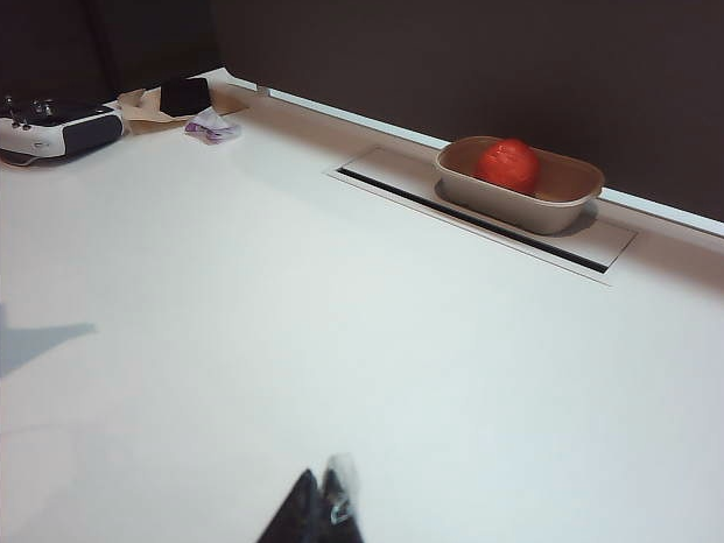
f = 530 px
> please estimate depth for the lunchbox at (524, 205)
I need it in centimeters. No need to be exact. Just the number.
57
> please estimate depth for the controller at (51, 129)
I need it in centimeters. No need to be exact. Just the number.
75
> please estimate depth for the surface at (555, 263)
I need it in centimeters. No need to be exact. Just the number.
54
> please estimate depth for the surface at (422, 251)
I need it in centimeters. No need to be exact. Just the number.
57
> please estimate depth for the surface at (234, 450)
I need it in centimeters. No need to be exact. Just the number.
38
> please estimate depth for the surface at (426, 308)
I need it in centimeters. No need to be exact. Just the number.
49
